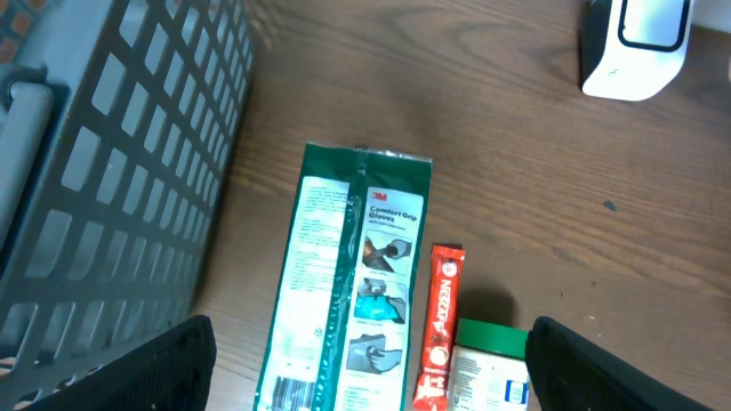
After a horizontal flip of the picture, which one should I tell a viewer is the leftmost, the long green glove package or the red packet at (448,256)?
the red packet
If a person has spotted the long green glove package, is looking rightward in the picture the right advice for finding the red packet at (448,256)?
yes
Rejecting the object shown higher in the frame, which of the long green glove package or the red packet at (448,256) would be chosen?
the long green glove package
